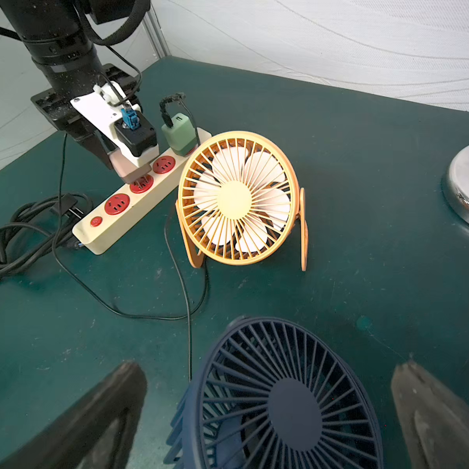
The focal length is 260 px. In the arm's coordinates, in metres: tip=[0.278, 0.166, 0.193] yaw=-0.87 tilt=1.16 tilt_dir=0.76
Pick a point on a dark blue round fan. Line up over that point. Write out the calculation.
Dark blue round fan: pixel (285, 407)
Going straight down, the gripper lands at: (281, 413)
Gap right in the image ~ 0.003 m
Gap up in the image ~ 0.003 m
Image right, in the arm's axes = (cos(yaw), sin(yaw)) = (cos(-0.87), sin(-0.87)) = (0.645, -0.764)
Image up, in the arm's axes = (-sin(yaw), cos(yaw)) = (0.764, 0.645)
Move = gap right * image right + gap up * image up = 0.003 * (0.645, -0.764) + 0.003 * (0.764, 0.645) = (0.004, 0.000) m
New position = tip + move = (0.278, 0.166) + (0.004, 0.000) = (0.282, 0.166) m
Distance to move = sqrt(0.004**2 + 0.000**2) = 0.004 m
Lined up before moving (within 0.02 m)? 0.004 < 0.02, so yes
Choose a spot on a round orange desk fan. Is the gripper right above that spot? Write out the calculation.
Round orange desk fan: pixel (237, 198)
Going straight down, the gripper lands at: (281, 413)
Gap right in the image ~ -0.041 m
Gap up in the image ~ 0.187 m
Image right, in the arm's axes = (cos(yaw), sin(yaw)) = (cos(-0.87), sin(-0.87)) = (0.645, -0.764)
Image up, in the arm's axes = (-sin(yaw), cos(yaw)) = (0.764, 0.645)
Move = gap right * image right + gap up * image up = -0.041 * (0.645, -0.764) + 0.187 * (0.764, 0.645) = (0.116, 0.152) m
New position = tip + move = (0.278, 0.166) + (0.116, 0.152) = (0.394, 0.318) m
Distance to move = sqrt(0.116**2 + 0.152**2) = 0.191 m
Lined up (within 0.02 m)? 0.191 >= 0.02, so no
